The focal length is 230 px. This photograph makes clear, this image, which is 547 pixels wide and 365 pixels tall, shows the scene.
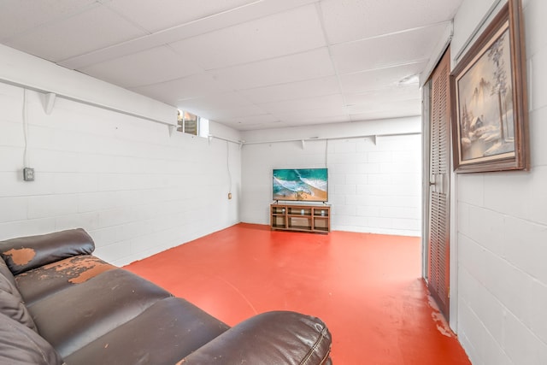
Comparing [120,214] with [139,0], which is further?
[120,214]

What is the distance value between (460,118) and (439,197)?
866 millimetres

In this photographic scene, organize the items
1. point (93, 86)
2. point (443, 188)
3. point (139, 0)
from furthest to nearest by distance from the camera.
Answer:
point (93, 86) > point (443, 188) > point (139, 0)

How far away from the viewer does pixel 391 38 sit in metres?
1.98

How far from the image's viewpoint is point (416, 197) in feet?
14.8

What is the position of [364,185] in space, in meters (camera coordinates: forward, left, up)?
(4.88, -1.97, -0.07)

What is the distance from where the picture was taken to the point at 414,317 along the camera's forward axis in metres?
1.95

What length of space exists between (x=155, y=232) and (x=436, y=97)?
404 centimetres

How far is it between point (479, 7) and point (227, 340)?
2130mm

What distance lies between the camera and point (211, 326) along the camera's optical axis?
109 centimetres

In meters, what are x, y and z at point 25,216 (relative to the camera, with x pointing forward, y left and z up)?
(2.19, 2.41, -0.33)

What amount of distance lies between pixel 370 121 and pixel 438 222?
314 centimetres

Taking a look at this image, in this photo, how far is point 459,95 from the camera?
154 cm

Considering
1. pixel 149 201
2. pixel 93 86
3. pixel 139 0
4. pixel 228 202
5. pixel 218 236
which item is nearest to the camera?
pixel 139 0

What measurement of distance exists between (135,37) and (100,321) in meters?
2.10

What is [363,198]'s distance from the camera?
16.0 feet

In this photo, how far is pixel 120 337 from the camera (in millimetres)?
1002

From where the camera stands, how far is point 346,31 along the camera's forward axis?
186cm

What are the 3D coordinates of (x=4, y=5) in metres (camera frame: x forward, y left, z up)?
(1.55, 1.84, 1.21)

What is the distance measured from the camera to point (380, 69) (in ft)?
8.33

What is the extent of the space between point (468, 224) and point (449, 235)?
38 cm

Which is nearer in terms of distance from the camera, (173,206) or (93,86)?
(93,86)
